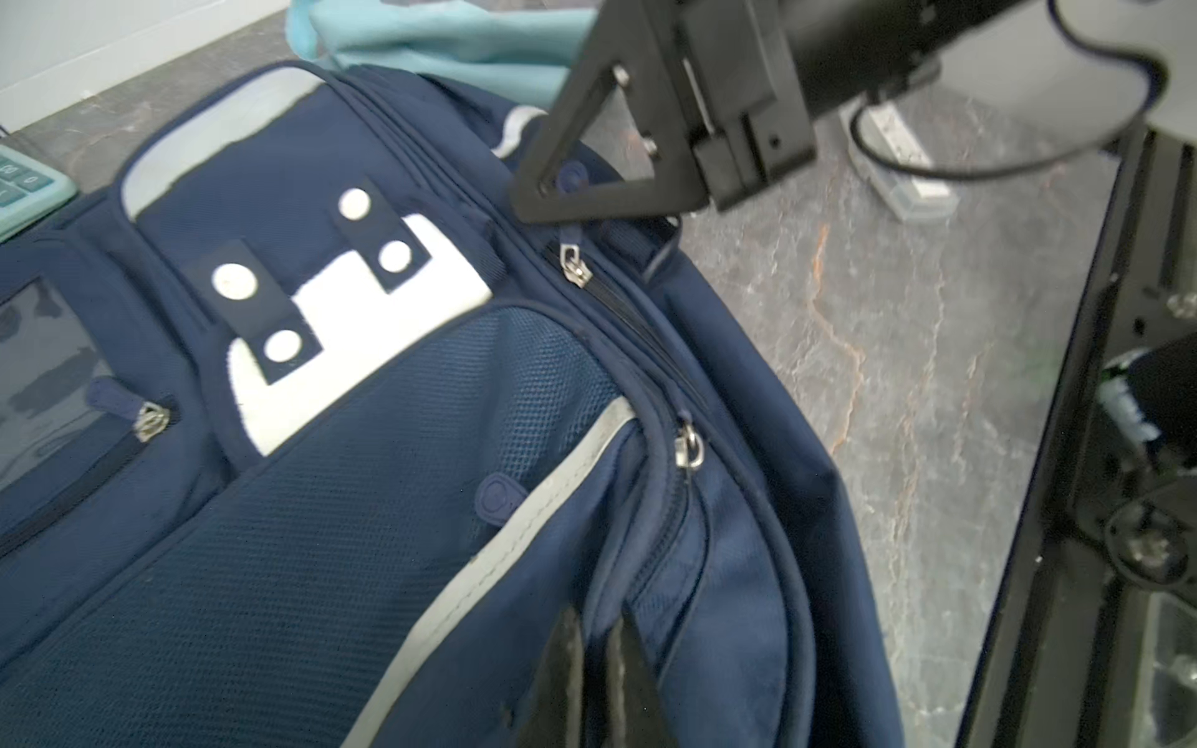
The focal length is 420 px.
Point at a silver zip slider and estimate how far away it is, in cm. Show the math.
Location: (575, 268)
Opposite edges: (563, 243), (584, 286)
Size in pixels = sqrt((584 - 563)^2 + (286 - 243)^2) = 48 px
Actual size: about 2.0 cm
Distance from the camera = focal length * actual size / size in pixels = 420 * 2.0 / 48 = 17.5 cm
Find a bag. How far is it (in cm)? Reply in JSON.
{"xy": [484, 427], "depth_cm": 16.1}
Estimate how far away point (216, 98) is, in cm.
22.2
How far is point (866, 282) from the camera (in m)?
0.293
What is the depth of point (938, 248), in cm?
31.0
